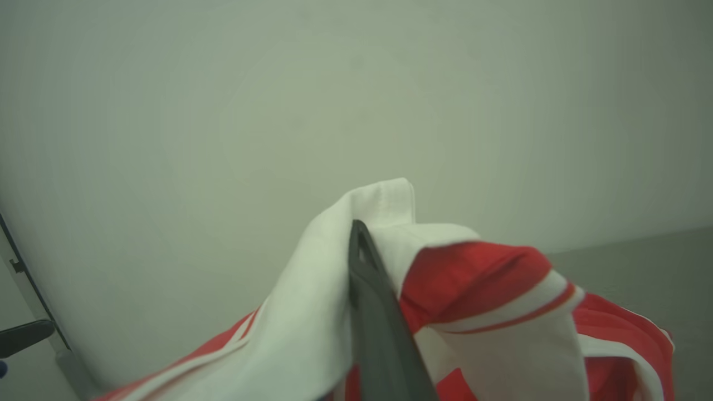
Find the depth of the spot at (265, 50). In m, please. 0.481m
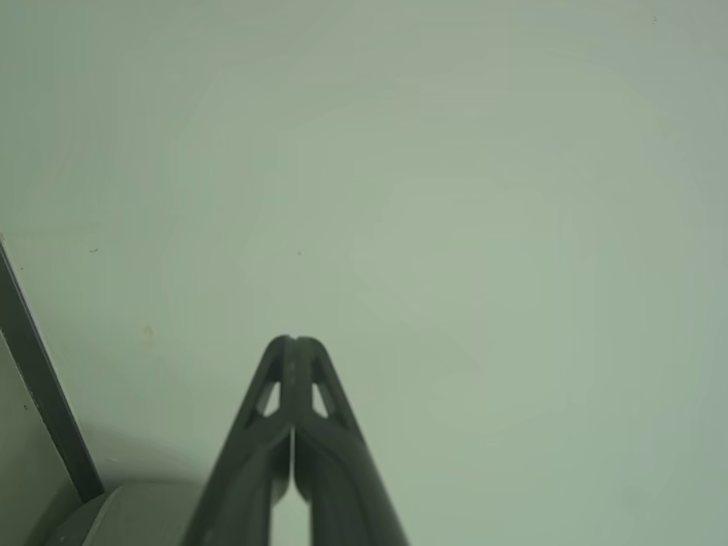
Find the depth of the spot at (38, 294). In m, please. 0.606m
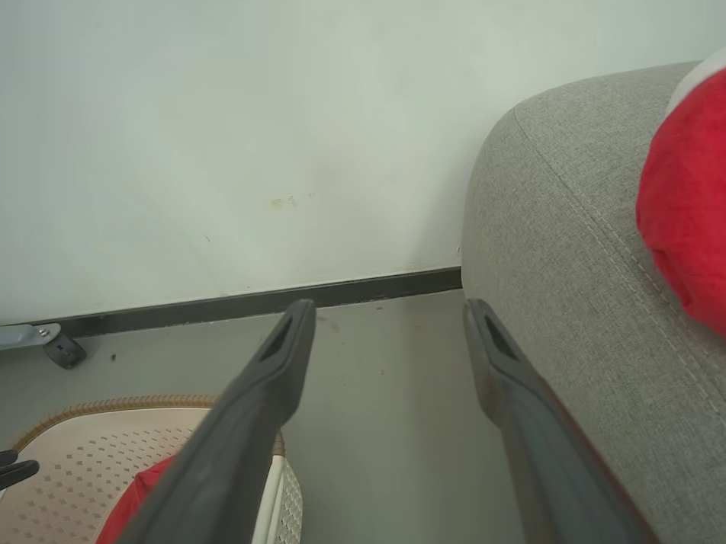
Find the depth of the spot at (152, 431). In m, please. 0.397m
